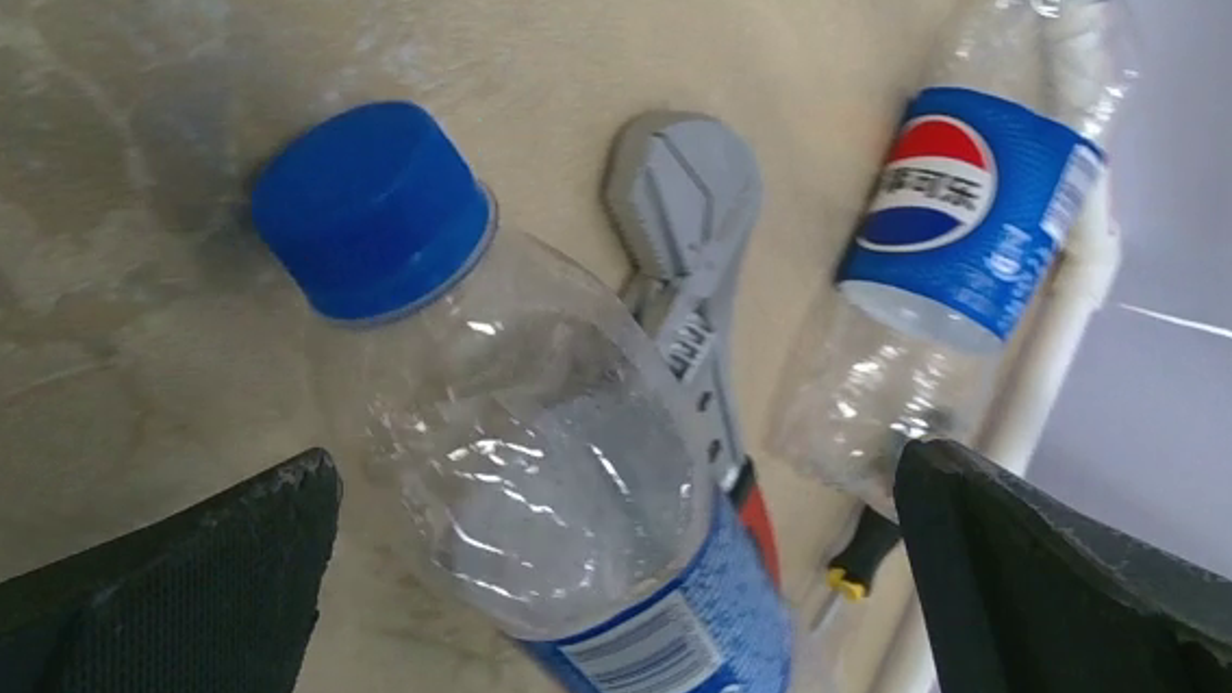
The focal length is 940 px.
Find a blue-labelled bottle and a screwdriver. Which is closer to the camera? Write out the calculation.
Blue-labelled bottle: pixel (991, 166), depth ~ 30.7 cm
Screwdriver: pixel (857, 561), depth ~ 39.0 cm
Comparison: 30.7 < 39.0
Answer: blue-labelled bottle
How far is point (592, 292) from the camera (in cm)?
16.5
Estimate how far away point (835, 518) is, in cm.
38.5
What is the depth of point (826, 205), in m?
0.306
